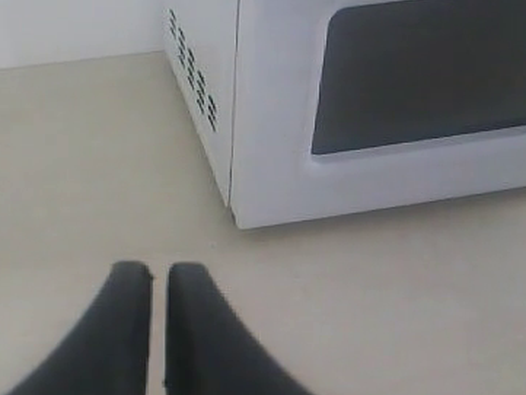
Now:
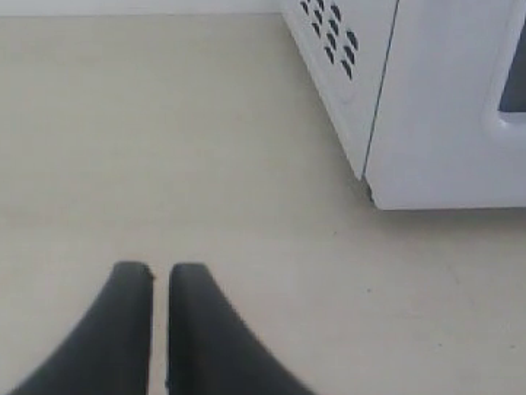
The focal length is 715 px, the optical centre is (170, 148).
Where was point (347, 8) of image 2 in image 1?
[207, 79]
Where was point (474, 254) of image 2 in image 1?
[308, 252]
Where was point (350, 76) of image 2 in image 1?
[214, 130]
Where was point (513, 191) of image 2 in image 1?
[330, 205]
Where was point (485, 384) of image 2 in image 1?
[310, 346]
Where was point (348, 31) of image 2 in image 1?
[210, 96]
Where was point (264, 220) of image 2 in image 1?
[160, 243]
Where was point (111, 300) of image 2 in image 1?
on the gripper
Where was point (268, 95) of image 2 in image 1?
[159, 132]
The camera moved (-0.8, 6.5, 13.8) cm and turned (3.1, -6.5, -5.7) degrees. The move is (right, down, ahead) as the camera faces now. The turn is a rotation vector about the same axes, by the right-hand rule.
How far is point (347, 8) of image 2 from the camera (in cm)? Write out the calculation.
Match in image 1: (207, 79)
Lens distortion: small
With the camera's turn undone = (207, 79) rotated by (-3.1, 6.5, 5.7) degrees = (294, 125)
Disparity in y = 125 − 8 = 117 px
Pixels from centre = 125 − 148 = -23 px
Depth = (focal length × move down − pixels from centre × move ahead) ÷ disparity = (715 × 6.5 − (-23) × 13.8) ÷ 117 = (4647.5 − (-317.4)) ÷ 117 = 4964.9 ÷ 117 = 42.4 cm
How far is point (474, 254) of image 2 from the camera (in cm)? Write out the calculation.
Match in image 1: (308, 252)
Lens distortion: small
With the camera's turn undone = (308, 252) rotated by (-3.1, 6.5, 5.7) degrees = (383, 313)
Disparity in x = 383 − 474 = -91 px
Pixels from centre = 383 − 170 = 213 px
Depth = (focal length × move right − pixels from centre × move ahead) ÷ disparity = (715 × (-0.8) − 213 × 13.8) ÷ (-91) = (-572 − 2939.4) ÷ (-91) = -3511.4 ÷ (-91) = 38.6 cm
